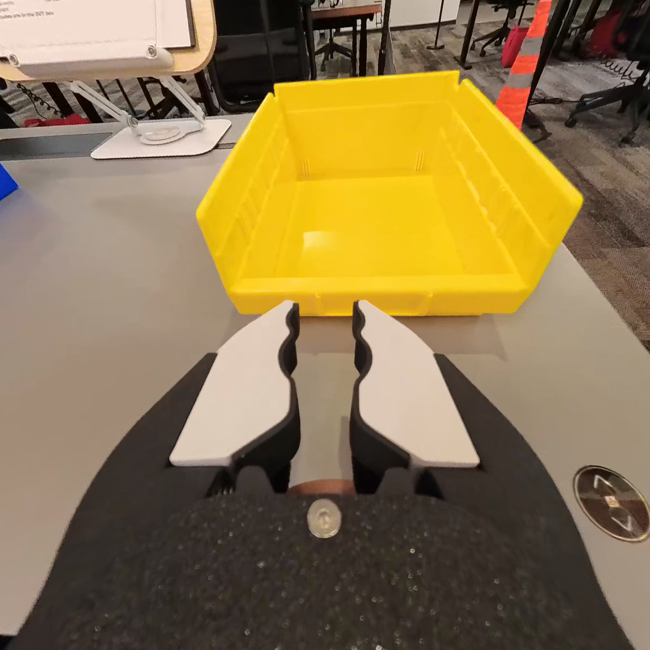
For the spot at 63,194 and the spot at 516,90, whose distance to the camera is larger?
the spot at 516,90
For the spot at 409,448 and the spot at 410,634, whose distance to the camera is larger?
the spot at 409,448
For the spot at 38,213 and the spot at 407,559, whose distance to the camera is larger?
the spot at 38,213
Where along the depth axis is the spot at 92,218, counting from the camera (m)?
0.372 m
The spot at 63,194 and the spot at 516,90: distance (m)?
1.885 m
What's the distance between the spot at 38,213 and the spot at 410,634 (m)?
0.574 m
